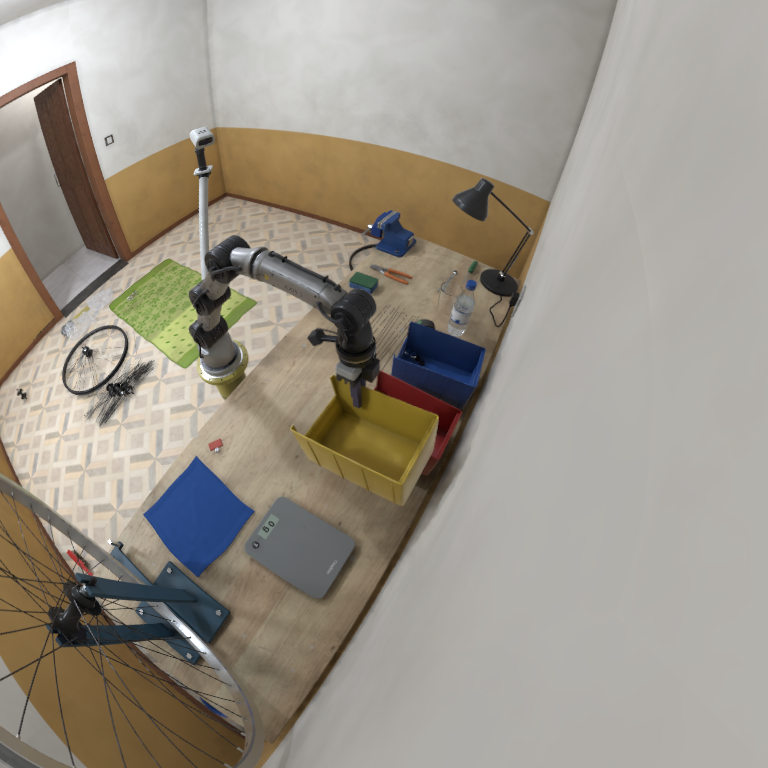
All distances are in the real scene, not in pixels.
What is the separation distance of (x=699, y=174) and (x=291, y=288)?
0.54 meters

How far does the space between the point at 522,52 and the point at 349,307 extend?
224.6 centimetres

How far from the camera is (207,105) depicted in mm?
2382

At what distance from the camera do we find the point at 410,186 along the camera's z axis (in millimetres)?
2425

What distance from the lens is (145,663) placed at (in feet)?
3.17

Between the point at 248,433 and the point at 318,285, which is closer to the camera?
the point at 318,285

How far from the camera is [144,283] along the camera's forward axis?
8.018 ft

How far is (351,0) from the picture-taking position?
4.313ft

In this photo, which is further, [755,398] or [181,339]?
[181,339]

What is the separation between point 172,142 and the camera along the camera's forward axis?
2.33m

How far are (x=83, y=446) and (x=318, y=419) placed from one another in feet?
6.68

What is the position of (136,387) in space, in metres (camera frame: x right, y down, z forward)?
(-1.649, 0.023, 1.877)

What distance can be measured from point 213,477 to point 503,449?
760mm

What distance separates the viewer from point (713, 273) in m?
0.07

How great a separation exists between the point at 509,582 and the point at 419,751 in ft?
0.28

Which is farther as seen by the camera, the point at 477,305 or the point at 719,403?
the point at 477,305

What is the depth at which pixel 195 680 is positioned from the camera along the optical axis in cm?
49.4

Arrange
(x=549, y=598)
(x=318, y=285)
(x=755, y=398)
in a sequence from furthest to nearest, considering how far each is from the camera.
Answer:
(x=318, y=285)
(x=549, y=598)
(x=755, y=398)

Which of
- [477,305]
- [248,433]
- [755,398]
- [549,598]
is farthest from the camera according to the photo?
[477,305]

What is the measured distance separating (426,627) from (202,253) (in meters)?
1.16

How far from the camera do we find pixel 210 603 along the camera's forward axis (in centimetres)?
60.4

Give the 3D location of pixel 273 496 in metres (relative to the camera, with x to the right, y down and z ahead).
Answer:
(-0.273, 0.278, 0.788)

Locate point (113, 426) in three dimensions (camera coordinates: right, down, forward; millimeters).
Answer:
(-1722, 271, 1701)
